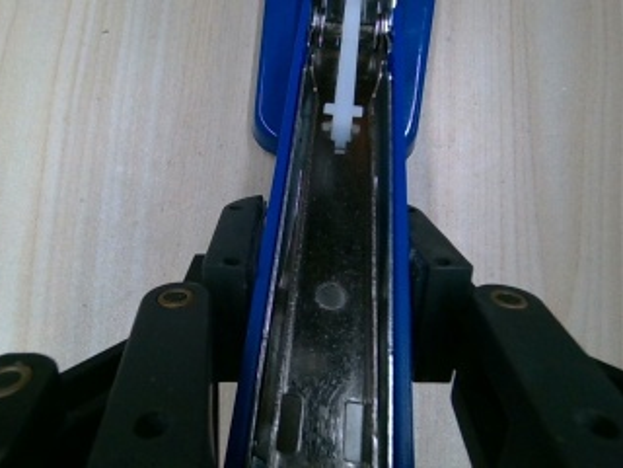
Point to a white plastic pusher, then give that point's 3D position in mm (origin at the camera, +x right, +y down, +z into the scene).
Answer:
[345,88], at (7, -30, 87)

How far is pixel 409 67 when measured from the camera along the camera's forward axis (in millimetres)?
130

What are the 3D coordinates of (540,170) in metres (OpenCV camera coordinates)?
(0.071, -0.020, 0.134)

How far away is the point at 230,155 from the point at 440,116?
0.07 m

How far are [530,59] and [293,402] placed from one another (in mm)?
135

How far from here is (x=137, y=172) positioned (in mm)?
130

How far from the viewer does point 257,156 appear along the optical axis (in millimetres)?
132

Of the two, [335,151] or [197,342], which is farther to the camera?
[335,151]

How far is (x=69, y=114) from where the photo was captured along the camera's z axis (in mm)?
134

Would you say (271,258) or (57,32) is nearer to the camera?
(271,258)

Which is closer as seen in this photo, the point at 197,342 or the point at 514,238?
the point at 197,342

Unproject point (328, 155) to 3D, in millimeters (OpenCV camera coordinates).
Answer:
(3, -16, 84)

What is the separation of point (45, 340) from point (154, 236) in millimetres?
44

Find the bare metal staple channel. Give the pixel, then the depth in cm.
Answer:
(329, 322), 7.1 cm

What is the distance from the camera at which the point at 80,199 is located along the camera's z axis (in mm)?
128

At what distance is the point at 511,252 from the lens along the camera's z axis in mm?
129

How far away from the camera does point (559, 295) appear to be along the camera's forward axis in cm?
12.7

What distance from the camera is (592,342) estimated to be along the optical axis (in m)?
0.12

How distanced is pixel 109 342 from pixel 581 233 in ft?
0.47
